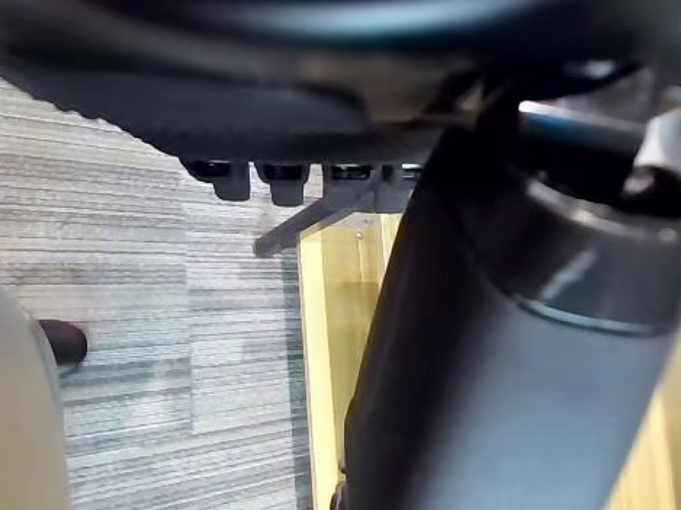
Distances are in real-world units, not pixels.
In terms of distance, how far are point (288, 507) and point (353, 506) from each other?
63.0 cm

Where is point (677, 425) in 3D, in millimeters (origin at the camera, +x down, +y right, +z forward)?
(104, 206, 271)

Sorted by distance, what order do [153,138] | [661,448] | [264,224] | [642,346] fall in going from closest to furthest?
[642,346]
[153,138]
[661,448]
[264,224]

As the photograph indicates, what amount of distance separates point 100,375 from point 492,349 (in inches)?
22.33

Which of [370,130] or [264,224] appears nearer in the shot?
[370,130]

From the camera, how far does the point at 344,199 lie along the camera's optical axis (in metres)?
0.10

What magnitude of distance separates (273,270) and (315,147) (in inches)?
22.75

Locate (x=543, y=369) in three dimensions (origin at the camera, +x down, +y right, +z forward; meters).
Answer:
(0.010, 0.018, 0.040)

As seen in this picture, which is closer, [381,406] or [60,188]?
[381,406]

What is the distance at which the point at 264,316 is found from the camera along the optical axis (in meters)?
0.62

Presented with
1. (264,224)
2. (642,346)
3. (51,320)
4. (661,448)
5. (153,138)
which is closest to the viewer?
(642,346)

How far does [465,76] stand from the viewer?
1.82 inches

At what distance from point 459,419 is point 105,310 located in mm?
558

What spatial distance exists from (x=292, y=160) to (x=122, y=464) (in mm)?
566

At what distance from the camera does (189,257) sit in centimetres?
57.1

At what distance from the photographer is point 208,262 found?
58.4cm

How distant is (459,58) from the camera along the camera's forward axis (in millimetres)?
44

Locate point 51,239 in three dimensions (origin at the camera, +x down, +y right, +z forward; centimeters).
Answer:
(-1.9, -33.8, 49.4)

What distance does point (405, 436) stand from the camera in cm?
4.9

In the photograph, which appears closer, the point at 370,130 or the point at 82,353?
the point at 370,130

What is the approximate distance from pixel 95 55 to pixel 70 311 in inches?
21.37

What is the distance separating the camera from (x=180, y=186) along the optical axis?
0.58 m

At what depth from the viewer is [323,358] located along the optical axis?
53.9cm
